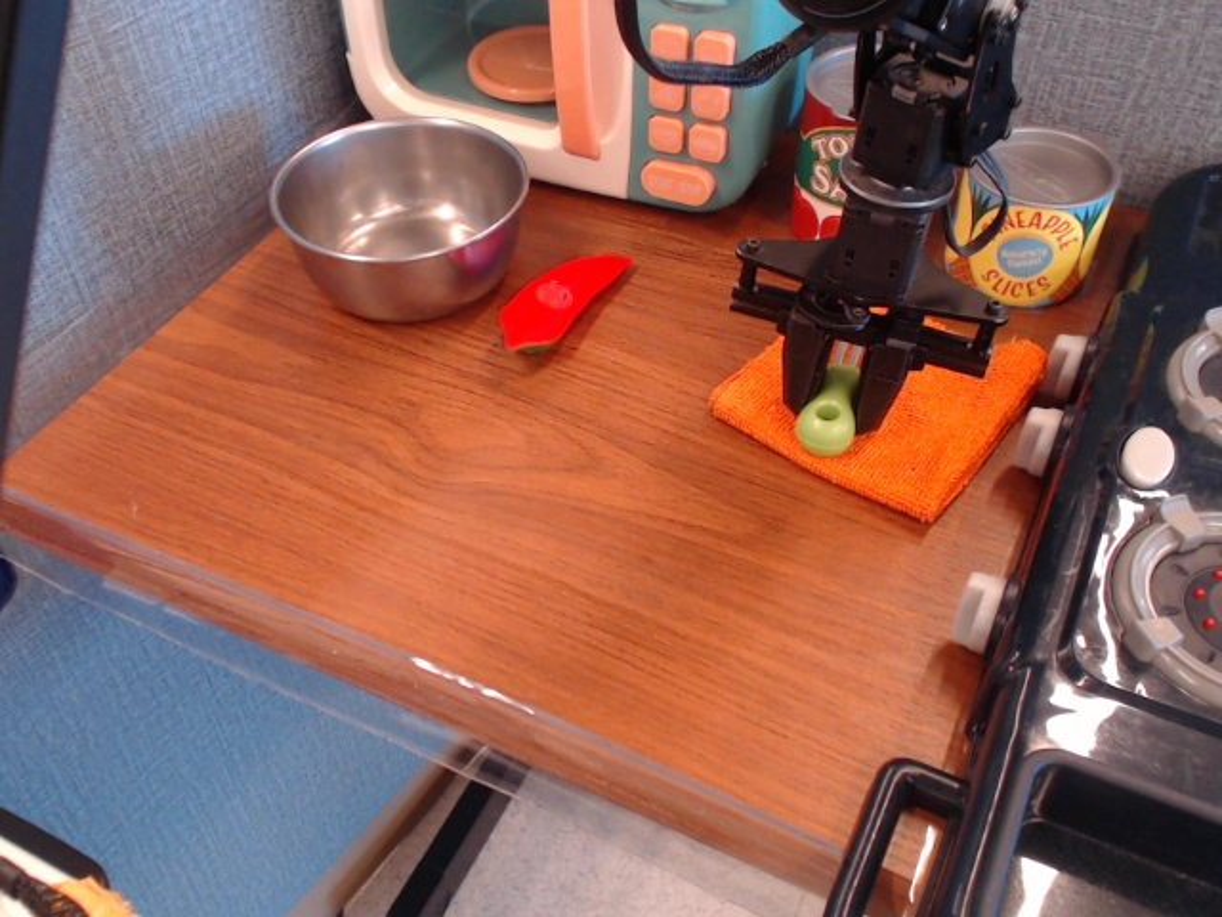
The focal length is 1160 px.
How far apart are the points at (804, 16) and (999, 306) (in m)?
0.16
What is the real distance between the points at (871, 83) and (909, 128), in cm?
2.0
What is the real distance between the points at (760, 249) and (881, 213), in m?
0.06
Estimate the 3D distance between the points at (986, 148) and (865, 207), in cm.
4.4
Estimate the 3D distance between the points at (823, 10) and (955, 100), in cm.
9.2
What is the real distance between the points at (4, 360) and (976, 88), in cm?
30.3
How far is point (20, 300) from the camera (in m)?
0.15
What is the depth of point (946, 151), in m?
0.39
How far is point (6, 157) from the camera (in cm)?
14.4
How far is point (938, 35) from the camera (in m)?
0.34
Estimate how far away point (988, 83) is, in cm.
37.6
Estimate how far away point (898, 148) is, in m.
0.39
